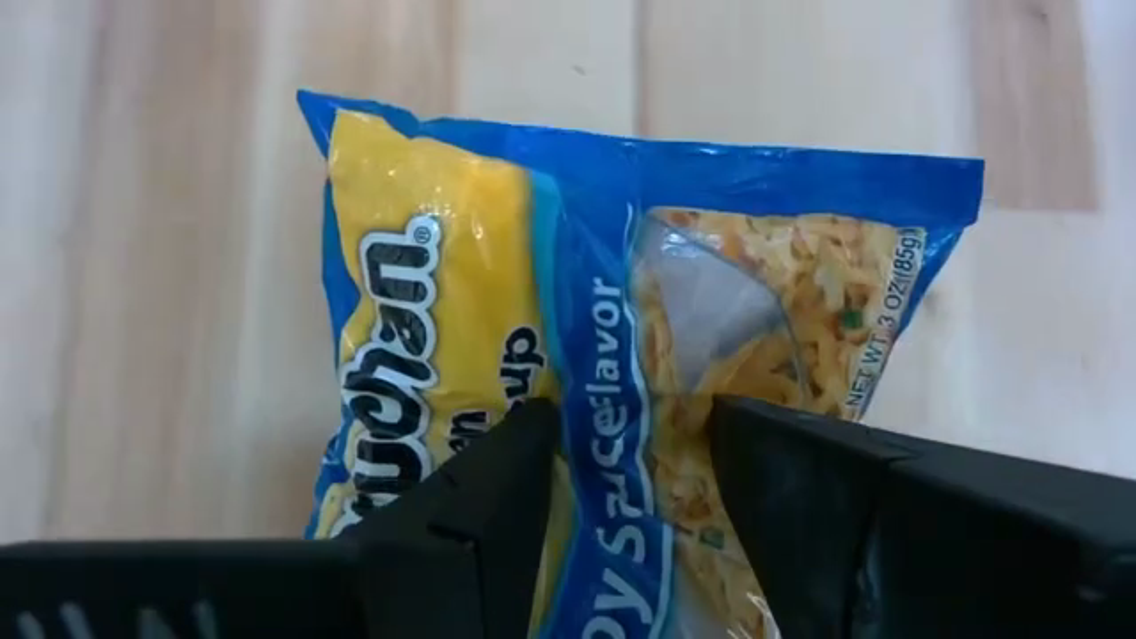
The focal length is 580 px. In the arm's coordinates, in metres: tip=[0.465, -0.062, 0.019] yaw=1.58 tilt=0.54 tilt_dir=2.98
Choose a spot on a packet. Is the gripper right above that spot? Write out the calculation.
Packet: pixel (531, 249)
Where the gripper would land: (626, 424)
Offset right in the picture ≈ -0.019 m
Offset up in the picture ≈ 0.028 m
Picture right, in the arm's axes = (cos(yaw), sin(yaw)) = (cos(1.58), sin(1.58)) = (-0.009, 1.000)
Picture up, in the arm's axes = (-sin(yaw), cos(yaw)) = (-1.000, -0.009)
Move = offset right × picture right + offset up × picture up = -0.019 × (-0.009, 1.000) + 0.028 × (-1.000, -0.009) = (-0.028, -0.019) m
New position = tip + move = (0.465, -0.062) + (-0.028, -0.019) = (0.437, -0.081) m
Distance to move = √((-0.028)² + (-0.019)²) = 0.034 m
Lined up (within 0.02 m)? 0.034 ≥ 0.02, so no
